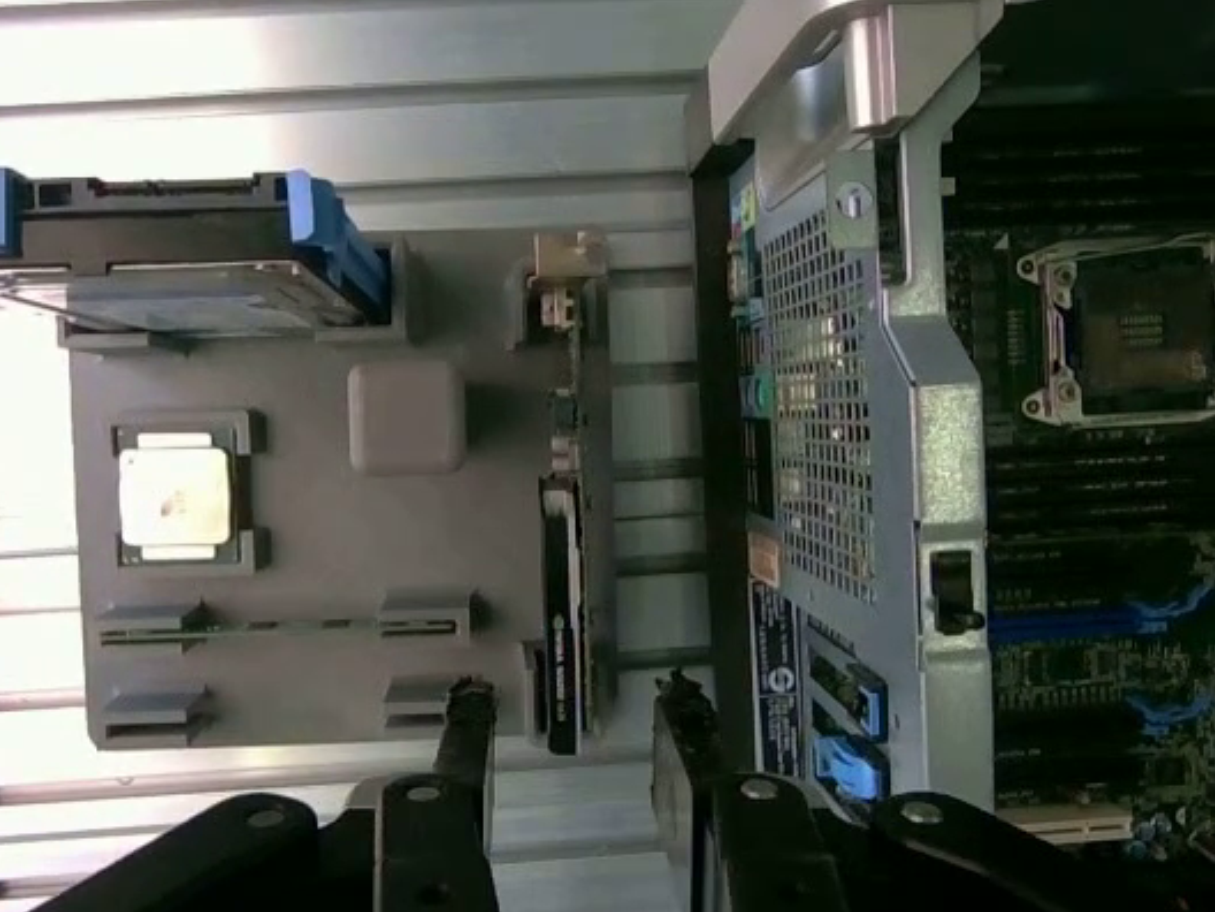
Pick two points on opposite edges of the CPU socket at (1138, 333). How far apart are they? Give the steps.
Real size: about 7.4 cm
Endpoints: (1135, 237), (1142, 422)
Size in pixels = sqrt((1142 - 1135)^2 + (422 - 237)^2) = 185 px
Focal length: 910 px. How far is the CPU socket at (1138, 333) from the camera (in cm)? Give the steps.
Distance from the camera = focal length * real size / size in pixels = 910 * 7.4 / 185 = 36.4 cm
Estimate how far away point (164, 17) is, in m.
0.368
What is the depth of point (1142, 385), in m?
0.362
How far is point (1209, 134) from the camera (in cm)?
35.9
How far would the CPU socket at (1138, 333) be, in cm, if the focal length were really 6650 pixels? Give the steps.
Distance from the camera = focal length * real size / size in pixels = 6650 * 7.4 / 185 = 266.0 cm
